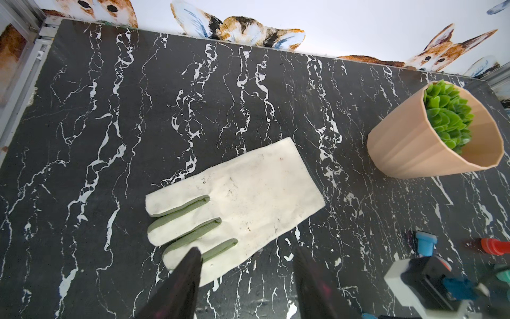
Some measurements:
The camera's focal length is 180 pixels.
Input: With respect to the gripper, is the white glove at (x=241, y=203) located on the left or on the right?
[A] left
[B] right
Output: [A] left
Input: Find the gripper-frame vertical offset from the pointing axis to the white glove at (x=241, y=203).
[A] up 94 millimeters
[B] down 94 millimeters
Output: [B] down 94 millimeters
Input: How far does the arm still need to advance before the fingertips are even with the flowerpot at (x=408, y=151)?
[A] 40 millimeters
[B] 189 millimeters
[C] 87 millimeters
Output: [B] 189 millimeters
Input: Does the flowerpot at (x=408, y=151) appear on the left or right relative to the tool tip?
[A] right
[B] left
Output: [A] right
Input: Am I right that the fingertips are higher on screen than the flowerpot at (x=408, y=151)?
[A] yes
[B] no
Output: [B] no
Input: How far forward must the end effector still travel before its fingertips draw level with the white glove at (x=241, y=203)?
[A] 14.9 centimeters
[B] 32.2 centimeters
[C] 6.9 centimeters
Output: [A] 14.9 centimeters
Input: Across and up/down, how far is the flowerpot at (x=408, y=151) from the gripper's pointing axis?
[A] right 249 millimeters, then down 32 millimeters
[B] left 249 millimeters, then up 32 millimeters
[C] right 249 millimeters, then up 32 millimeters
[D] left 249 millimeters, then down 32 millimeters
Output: [A] right 249 millimeters, then down 32 millimeters
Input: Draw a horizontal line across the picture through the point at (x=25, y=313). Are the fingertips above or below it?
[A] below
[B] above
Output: [B] above
